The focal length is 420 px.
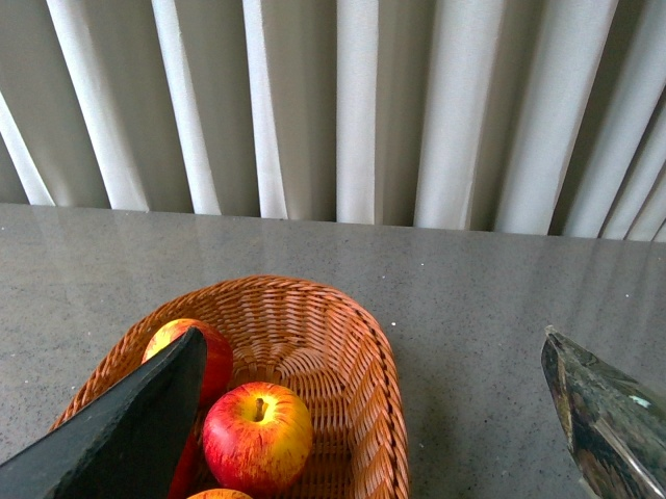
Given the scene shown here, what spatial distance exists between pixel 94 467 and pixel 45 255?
679 millimetres

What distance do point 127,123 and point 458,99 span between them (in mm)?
494

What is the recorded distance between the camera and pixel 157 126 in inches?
26.27

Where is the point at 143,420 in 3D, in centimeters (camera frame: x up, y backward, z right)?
(-2.9, -7.3, -3.3)

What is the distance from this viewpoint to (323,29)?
0.567 m

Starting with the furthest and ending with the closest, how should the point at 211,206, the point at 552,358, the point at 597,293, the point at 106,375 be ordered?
1. the point at 211,206
2. the point at 597,293
3. the point at 106,375
4. the point at 552,358

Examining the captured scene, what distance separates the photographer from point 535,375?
410 millimetres

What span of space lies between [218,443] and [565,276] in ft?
1.652

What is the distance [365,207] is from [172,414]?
1.983 ft

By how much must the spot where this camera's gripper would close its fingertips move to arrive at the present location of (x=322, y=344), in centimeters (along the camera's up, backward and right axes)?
(-6.6, -30.8, -1.8)

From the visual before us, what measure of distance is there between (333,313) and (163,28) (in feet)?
1.453

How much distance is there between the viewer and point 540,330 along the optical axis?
1.533ft

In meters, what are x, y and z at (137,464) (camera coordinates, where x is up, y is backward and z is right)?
(-0.037, -0.073, -0.034)

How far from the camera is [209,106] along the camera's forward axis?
61.1 centimetres

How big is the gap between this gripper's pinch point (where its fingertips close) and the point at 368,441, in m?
0.227

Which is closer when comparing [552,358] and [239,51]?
[552,358]

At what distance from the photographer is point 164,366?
0.270 ft

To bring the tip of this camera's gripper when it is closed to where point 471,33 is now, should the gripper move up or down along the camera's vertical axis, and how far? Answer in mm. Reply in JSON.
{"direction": "up", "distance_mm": 298}

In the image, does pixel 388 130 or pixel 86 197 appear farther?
pixel 86 197

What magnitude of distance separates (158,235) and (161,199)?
0.329ft

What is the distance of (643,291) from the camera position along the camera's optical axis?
0.531m

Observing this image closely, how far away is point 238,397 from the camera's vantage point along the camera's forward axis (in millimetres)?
282

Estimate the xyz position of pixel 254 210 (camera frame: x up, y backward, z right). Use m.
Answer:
(0.080, -0.736, -0.137)

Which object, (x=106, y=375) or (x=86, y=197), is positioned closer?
(x=106, y=375)

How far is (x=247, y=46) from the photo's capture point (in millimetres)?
551

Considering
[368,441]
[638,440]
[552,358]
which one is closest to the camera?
[638,440]

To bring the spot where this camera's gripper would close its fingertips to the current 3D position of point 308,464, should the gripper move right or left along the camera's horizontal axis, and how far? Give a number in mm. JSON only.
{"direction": "left", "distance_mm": 26}
